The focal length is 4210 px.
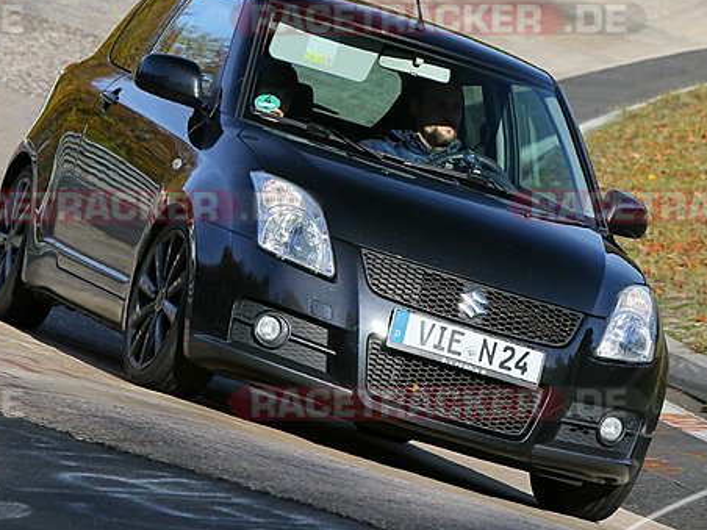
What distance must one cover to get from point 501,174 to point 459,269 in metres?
2.21

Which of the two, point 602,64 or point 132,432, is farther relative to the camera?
point 602,64

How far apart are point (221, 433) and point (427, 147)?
2956mm

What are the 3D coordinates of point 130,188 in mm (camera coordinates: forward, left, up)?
(17801, 941, 324)

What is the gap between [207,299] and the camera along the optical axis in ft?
52.0

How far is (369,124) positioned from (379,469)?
2.29 m

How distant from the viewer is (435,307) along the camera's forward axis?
15.6 meters

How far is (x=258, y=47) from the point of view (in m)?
17.9

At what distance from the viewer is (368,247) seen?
1559 centimetres

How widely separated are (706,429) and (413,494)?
770 cm

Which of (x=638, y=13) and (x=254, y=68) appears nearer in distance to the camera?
(x=254, y=68)

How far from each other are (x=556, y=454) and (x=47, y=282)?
13.0ft

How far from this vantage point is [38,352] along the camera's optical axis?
722 inches

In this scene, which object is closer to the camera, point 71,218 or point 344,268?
point 344,268

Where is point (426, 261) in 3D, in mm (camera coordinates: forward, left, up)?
(15599, -269, 12)

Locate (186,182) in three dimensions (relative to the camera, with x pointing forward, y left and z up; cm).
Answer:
(1669, 66, 33)

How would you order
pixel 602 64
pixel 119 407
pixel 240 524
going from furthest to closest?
1. pixel 602 64
2. pixel 119 407
3. pixel 240 524

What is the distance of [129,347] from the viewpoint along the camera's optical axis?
56.6 feet

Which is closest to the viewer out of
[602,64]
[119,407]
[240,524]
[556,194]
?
[240,524]

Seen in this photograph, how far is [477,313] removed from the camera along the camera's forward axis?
51.3ft

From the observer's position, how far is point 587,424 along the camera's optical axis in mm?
16176

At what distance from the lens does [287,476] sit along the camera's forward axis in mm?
13900

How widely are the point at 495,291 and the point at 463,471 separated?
9.22 feet
